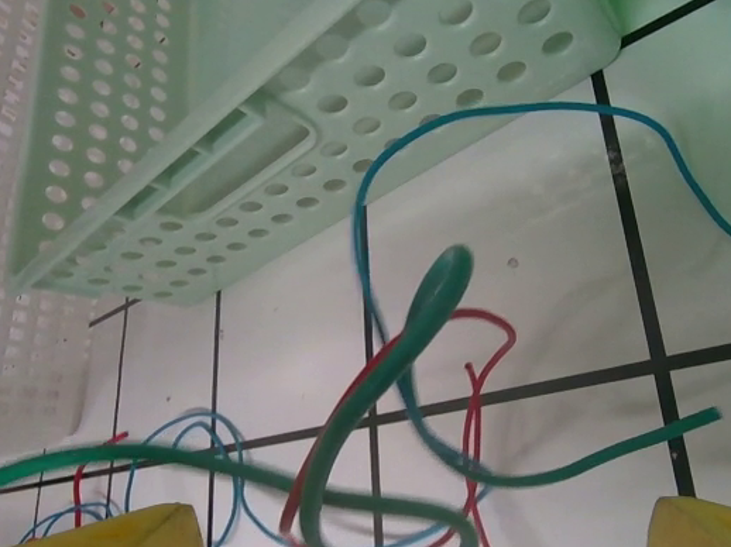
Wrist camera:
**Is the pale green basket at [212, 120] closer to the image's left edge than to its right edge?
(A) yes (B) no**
A

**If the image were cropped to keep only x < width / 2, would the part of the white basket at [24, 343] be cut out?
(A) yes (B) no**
B

